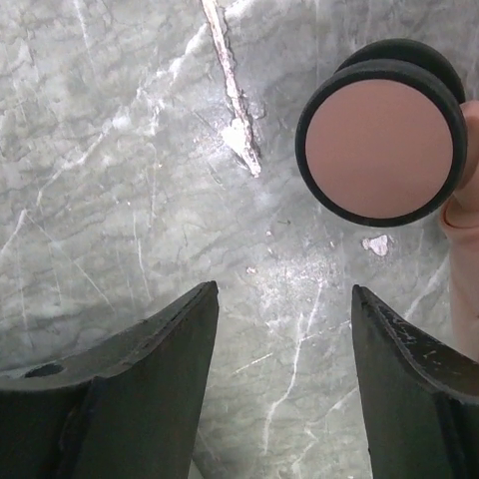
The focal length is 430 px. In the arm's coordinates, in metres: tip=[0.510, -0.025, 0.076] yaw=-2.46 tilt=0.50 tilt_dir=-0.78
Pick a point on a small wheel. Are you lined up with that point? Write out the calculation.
Small wheel: at (396, 49)
Where the gripper would land: (296, 230)
Error right in the image ≈ 0.037 m
Error up in the image ≈ 0.079 m
Image right, in the arm's axes = (cos(yaw), sin(yaw)) = (cos(-2.46), sin(-2.46)) = (-0.777, -0.630)
Image up, in the arm's axes = (-sin(yaw), cos(yaw)) = (0.630, -0.777)
Move = error right · image right + error up · image up = 0.037 · (-0.777, -0.630) + 0.079 · (0.630, -0.777) = (0.021, -0.085) m
Goal = tip + move = (0.510, -0.025) + (0.021, -0.085) = (0.531, -0.110) m
Distance to move = √(0.021² + (-0.085)²) = 0.088 m
Lined up (within 0.02 m)? 0.088 ≥ 0.02, so no
